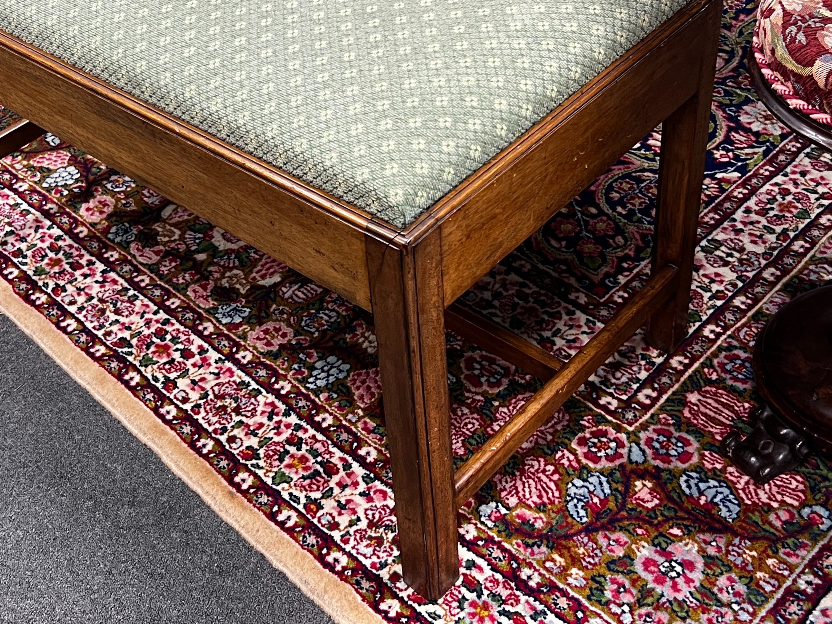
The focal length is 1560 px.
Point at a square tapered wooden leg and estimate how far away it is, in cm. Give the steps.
Position in the image: (417, 406)
Edges: (404, 249), (434, 596)
Size in pixels = √((434 - 404)² + (596 - 249)²) = 348 px
Physical size ≈ 30.8 cm
Depth = focal length · physical size / size in pixels = 1560 · 30.8 / 348 = 138.1 cm
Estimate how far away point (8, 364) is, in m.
1.822
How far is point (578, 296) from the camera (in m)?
1.793
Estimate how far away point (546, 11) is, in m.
1.408
